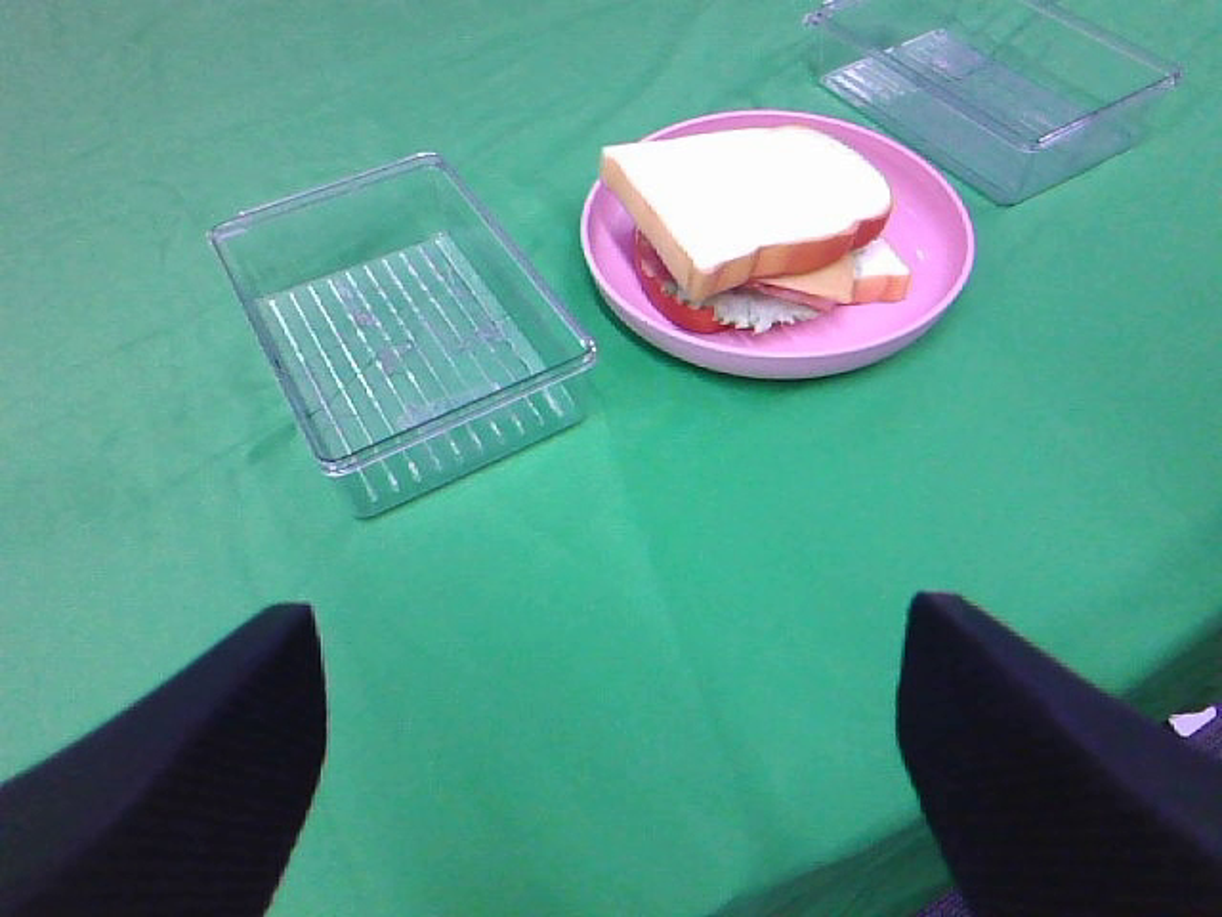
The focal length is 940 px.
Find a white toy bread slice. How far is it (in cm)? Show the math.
Location: (739, 205)
Edges: (638, 225), (887, 188)
Span in the image = √((887 - 638)² + (225 - 188)²) = 252 px
Real span ≈ 13.1 cm
Depth = focal length · real span / span in the image = 940 · 13.1 / 252 = 48.9 cm
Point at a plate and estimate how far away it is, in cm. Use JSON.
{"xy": [930, 234], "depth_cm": 52.7}
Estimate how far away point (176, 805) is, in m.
0.08
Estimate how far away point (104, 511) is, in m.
0.44
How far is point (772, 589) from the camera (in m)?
0.40
